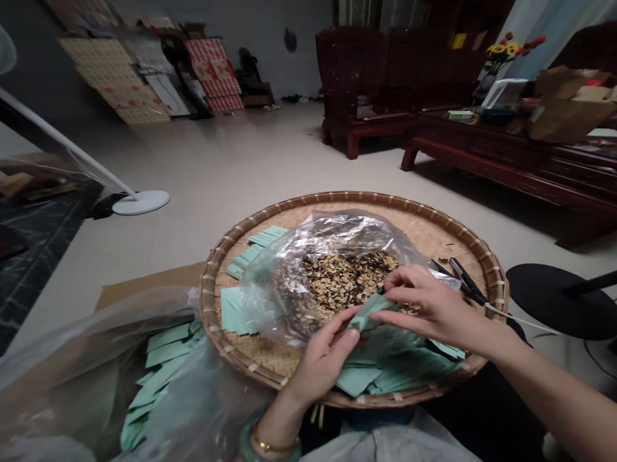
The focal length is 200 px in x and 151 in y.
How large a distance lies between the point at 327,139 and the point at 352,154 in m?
0.62

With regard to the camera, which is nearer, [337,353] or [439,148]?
[337,353]

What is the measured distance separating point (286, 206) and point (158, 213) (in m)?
1.41

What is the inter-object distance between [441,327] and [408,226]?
0.50m

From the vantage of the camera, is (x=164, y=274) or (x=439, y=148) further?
(x=439, y=148)

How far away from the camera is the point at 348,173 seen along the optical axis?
6.118 feet

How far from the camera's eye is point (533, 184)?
0.97 meters

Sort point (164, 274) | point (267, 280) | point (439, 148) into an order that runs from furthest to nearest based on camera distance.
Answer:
point (439, 148)
point (164, 274)
point (267, 280)

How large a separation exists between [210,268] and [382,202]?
1.894ft

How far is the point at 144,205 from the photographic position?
1.67 metres

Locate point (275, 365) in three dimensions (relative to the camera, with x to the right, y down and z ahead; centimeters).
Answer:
(-5.5, 31.1, 36.1)

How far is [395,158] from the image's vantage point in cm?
184.5

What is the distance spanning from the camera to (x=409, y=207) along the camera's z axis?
2.037 ft

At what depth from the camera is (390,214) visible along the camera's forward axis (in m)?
0.66

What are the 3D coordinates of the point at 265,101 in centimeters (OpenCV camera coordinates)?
(-82.8, -342.3, 413.6)

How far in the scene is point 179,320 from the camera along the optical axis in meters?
0.74

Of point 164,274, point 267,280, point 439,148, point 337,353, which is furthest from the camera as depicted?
point 439,148

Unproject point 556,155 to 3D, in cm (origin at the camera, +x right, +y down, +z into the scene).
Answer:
(124.8, -50.6, 83.8)

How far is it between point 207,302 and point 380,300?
0.38 meters

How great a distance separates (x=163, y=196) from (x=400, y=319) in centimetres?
202.7

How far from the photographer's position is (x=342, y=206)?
0.72 metres

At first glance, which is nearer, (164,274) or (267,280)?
(267,280)

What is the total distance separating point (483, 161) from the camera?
1109 millimetres
